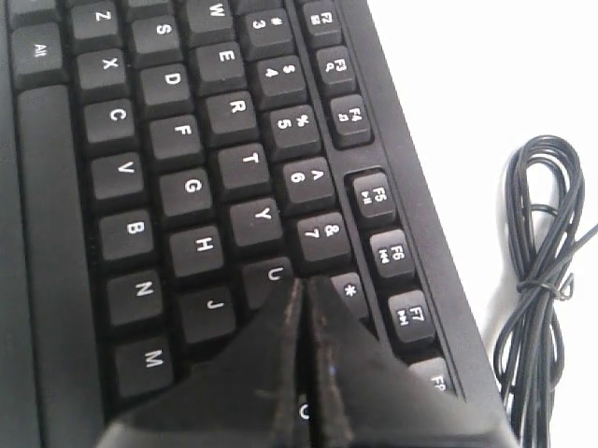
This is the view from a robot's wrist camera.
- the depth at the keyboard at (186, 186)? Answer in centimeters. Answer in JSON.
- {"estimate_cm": 14.3}
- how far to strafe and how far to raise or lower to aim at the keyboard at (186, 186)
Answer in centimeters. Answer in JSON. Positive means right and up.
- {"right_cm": -3.6, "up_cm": 2.9}
